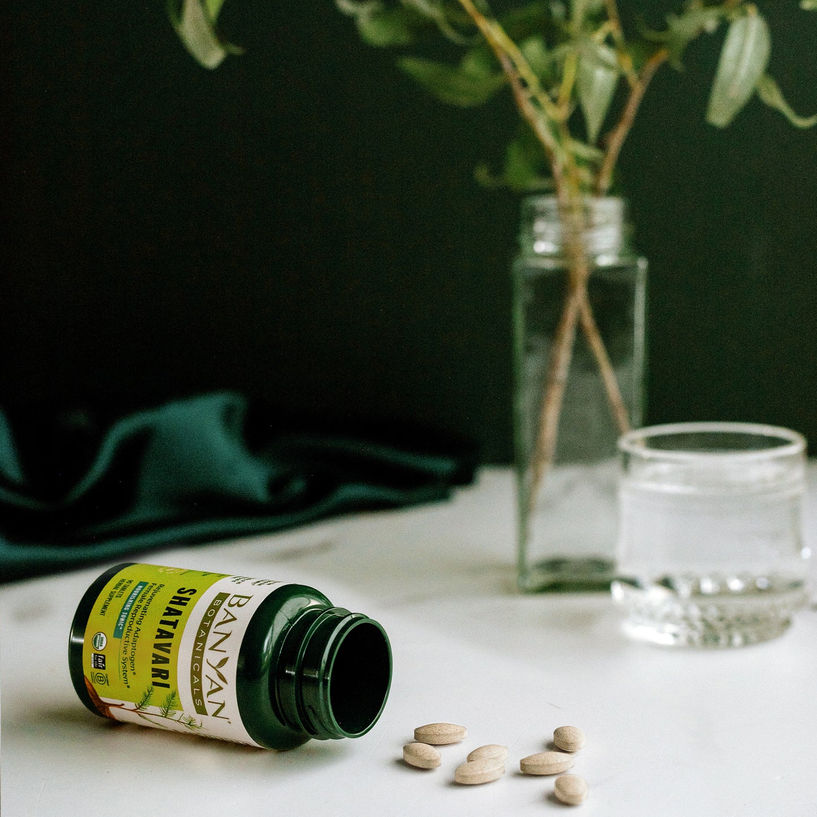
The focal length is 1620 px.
the drinking glass how wide
Tell me briefly. Answer: roughly 2.9 in
the glass jar vase how wide
Tell me briefly. Answer: roughly 2.1 in
the supplement bottle at [225, 656] how wide
Tell me briefly. Answer: roughly 2.0 in
